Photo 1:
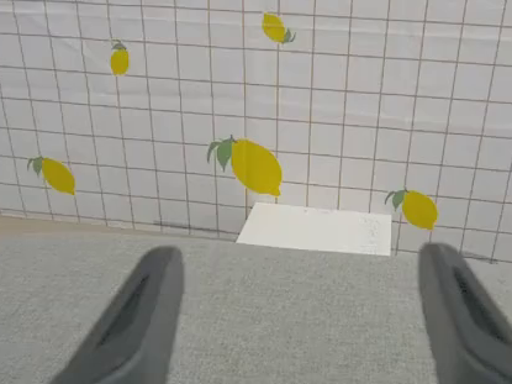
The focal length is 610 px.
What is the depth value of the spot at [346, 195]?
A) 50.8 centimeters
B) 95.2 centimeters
B
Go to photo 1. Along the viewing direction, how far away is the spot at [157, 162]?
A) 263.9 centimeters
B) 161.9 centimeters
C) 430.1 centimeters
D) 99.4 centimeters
D
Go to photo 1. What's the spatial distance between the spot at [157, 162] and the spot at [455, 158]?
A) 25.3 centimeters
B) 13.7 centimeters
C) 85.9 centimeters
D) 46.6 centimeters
D
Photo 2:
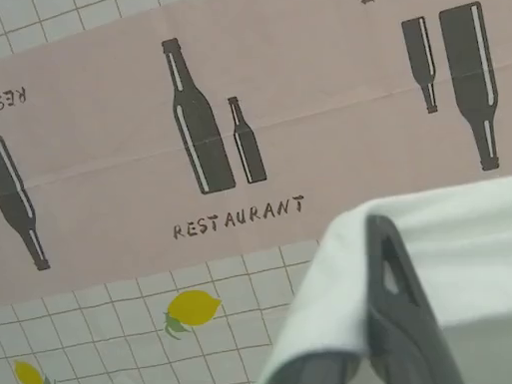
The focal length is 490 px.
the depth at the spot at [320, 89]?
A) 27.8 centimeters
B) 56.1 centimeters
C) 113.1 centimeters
B
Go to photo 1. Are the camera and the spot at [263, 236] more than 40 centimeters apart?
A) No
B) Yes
B
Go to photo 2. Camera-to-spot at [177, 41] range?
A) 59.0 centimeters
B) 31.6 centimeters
A
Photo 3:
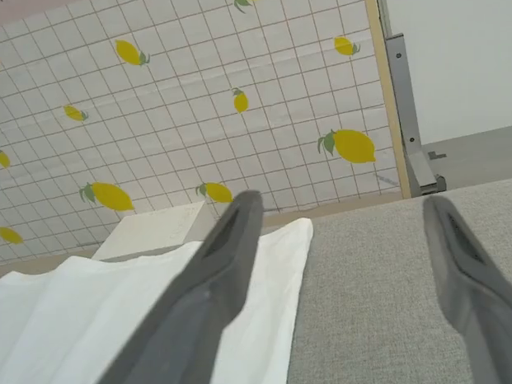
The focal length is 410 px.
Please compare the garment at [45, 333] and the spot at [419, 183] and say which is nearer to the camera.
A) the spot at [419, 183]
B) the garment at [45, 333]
B
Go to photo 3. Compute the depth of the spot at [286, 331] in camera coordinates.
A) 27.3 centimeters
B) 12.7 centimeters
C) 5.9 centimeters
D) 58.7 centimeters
A
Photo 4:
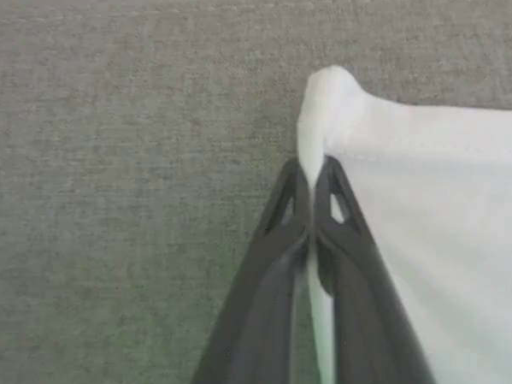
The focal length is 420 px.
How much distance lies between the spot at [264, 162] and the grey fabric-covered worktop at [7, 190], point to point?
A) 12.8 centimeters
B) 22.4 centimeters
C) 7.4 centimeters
C
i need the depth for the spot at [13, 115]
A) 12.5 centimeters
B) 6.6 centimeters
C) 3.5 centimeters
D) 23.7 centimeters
A
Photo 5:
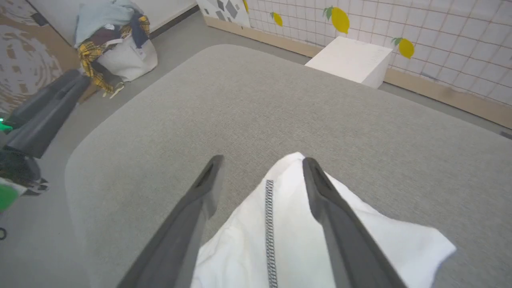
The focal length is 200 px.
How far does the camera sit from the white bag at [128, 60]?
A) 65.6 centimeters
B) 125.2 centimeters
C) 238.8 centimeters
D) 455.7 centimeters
B
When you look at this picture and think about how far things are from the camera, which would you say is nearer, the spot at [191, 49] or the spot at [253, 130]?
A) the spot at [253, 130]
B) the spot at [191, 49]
A
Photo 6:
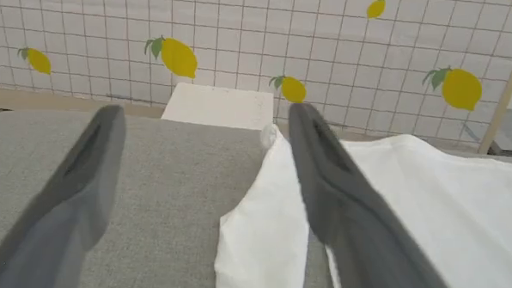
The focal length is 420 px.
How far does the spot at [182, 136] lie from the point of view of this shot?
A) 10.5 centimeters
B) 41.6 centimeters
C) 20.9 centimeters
B
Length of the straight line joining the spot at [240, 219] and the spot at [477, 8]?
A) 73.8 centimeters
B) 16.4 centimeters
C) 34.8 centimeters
A
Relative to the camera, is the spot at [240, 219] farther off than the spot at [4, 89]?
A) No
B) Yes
A
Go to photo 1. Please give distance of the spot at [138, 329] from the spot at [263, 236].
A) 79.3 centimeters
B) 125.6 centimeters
A
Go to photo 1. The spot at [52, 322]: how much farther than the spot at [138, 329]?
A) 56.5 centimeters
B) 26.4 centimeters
B
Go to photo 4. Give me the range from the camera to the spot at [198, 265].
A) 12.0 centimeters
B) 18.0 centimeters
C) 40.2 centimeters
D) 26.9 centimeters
A
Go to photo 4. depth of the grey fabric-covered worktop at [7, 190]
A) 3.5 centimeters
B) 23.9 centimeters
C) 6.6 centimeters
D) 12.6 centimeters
D
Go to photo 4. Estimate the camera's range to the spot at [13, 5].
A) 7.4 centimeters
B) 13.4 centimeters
B
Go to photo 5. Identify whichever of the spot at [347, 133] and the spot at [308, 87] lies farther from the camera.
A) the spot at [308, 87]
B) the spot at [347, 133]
A
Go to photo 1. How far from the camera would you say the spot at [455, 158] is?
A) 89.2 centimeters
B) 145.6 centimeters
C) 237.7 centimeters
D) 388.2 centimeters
A
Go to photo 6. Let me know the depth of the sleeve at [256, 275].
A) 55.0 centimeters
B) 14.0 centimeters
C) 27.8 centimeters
C
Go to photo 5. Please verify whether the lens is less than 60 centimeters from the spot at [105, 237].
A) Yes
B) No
A
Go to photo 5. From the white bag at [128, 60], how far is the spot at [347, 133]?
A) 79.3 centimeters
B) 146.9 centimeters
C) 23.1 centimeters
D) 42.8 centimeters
B
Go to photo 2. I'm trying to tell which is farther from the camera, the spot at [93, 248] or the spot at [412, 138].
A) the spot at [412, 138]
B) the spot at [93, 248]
B
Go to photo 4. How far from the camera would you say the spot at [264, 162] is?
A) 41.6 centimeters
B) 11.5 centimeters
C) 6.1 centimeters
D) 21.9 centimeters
B
